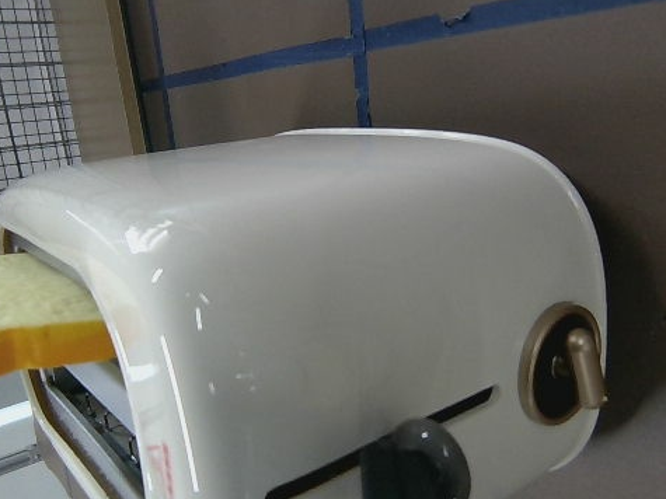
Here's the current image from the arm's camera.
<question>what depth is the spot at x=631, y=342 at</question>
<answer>23.2 centimeters.</answer>
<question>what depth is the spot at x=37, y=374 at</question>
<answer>30.9 centimeters.</answer>
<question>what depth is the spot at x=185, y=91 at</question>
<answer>48.0 centimeters.</answer>
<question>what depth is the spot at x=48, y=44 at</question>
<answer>65.3 centimeters.</answer>
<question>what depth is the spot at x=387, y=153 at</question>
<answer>23.0 centimeters.</answer>
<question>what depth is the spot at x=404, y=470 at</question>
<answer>14.4 centimeters.</answer>
